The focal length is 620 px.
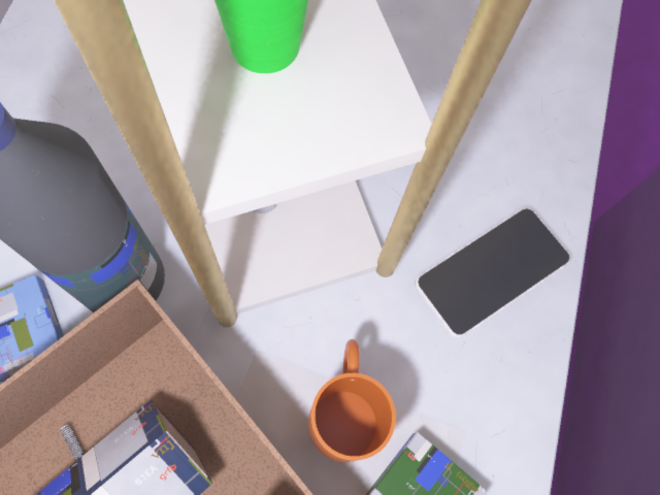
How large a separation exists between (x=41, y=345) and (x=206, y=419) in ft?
0.561

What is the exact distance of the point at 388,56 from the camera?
0.427 meters

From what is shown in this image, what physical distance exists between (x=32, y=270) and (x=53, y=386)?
0.145 meters

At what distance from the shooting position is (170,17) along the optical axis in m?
0.429

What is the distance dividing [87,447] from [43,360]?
0.421ft

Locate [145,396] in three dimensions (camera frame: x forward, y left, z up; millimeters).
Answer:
(591, 176, -143)

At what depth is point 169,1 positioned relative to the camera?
43.3cm

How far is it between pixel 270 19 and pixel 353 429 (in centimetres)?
38.7

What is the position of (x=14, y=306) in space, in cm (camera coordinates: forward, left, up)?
(59.1, 30.5, -5.7)

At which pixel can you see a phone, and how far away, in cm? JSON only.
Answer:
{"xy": [492, 271], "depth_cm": 64.9}

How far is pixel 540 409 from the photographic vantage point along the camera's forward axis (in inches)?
24.11

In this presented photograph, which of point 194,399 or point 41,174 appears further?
point 194,399

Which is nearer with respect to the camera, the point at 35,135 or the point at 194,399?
the point at 35,135

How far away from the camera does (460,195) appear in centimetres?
68.5

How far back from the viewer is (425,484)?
0.555 m

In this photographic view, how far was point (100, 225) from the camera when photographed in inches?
17.31

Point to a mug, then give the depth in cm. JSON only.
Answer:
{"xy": [352, 414], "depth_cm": 59.6}

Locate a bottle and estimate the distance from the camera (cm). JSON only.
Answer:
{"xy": [53, 203], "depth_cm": 39.1}

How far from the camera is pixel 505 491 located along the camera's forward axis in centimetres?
58.5
